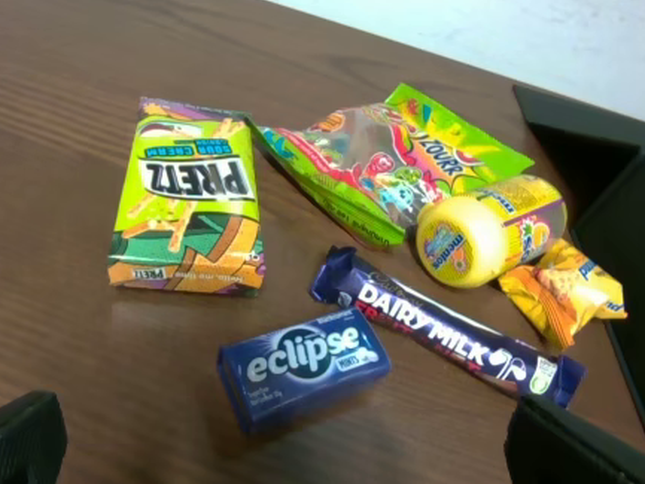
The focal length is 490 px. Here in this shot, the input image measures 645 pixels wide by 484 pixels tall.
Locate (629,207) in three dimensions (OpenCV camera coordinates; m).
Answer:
(0.206, -0.023, 0.343)

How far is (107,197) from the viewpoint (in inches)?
11.40

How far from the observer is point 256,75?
1.440ft

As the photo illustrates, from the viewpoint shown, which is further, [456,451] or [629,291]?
[629,291]

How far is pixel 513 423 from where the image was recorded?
0.10 metres

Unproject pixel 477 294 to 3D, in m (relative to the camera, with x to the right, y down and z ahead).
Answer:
(0.099, 0.034, 0.320)

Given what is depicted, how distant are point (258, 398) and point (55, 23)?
1.291 feet

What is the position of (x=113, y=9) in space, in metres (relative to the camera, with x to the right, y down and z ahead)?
(-0.204, -0.227, 0.456)

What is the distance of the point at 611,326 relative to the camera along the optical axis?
328mm

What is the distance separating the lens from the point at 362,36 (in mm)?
556

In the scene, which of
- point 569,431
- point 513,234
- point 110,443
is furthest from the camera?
point 513,234

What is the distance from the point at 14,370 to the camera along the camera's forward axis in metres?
0.20

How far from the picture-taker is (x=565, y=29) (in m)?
0.57

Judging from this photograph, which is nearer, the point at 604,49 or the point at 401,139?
the point at 401,139

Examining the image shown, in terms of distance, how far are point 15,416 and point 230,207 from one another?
7.77 inches

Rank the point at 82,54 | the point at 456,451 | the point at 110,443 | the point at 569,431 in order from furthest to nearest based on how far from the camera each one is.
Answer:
the point at 82,54 > the point at 456,451 > the point at 110,443 > the point at 569,431

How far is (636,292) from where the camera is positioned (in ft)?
1.03

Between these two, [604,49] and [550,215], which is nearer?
[550,215]

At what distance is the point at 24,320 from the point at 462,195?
0.819 feet

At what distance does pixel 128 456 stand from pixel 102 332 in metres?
0.06

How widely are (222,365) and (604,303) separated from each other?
22.2 cm

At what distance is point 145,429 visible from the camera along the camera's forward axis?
0.674ft

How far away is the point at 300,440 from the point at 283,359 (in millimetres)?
38
